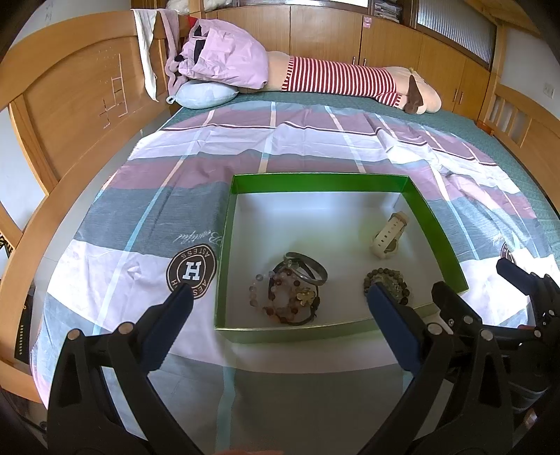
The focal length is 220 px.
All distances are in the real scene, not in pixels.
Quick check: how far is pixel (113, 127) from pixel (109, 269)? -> 41.4cm.
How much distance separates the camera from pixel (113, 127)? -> 41.5cm.
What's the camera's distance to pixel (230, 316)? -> 22.6cm.
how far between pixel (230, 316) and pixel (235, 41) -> 85.1cm.
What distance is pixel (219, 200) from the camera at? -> 35.2cm.
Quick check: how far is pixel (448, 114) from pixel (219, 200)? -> 141.9cm.
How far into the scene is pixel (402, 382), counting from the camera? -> 16.5cm.
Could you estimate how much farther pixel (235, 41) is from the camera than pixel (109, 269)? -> 31.6cm.
